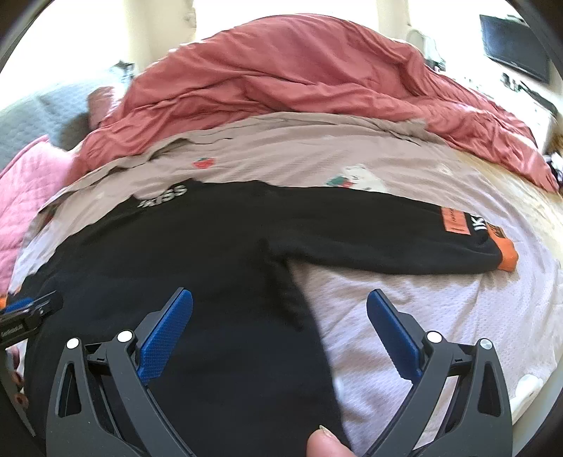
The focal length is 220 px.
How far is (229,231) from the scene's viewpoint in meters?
0.255

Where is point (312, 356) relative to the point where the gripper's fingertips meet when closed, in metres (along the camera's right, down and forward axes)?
(0.022, 0.053, 0.006)

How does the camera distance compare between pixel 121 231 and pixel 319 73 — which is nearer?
pixel 121 231

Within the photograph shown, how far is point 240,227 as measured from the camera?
256 mm

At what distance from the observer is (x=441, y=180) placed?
296 millimetres

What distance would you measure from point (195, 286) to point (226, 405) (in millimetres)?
121

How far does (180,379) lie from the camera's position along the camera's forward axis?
12.9cm

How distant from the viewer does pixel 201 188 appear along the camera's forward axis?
0.339 metres

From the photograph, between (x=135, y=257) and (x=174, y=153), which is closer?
(x=135, y=257)

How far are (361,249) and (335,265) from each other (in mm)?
36

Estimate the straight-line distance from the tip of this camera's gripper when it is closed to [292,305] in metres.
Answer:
0.053

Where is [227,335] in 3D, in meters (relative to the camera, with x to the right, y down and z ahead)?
(-0.043, 0.086, 0.161)

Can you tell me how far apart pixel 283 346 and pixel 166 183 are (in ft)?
1.215

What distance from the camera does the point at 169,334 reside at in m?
0.080

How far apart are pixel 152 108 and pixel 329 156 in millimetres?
534

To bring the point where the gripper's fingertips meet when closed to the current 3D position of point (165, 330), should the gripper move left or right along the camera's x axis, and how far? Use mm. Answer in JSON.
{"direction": "left", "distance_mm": 50}

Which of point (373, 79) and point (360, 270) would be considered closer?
point (360, 270)

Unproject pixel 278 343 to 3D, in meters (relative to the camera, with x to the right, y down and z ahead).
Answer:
(-0.001, 0.087, 0.151)

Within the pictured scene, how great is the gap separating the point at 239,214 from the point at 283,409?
0.740 ft

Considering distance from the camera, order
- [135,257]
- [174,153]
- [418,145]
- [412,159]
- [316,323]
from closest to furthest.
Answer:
[316,323] < [135,257] < [412,159] < [418,145] < [174,153]

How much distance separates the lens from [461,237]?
203 millimetres

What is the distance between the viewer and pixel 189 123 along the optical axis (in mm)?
531

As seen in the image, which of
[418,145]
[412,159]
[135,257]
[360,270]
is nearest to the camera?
[360,270]

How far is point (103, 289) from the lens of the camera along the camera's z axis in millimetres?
200

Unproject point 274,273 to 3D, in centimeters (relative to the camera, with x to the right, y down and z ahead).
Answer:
(-0.5, 3.7, 19.1)

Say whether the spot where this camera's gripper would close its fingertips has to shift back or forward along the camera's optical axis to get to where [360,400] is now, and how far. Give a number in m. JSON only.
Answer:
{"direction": "back", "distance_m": 0.018}

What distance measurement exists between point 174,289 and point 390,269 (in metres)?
0.217
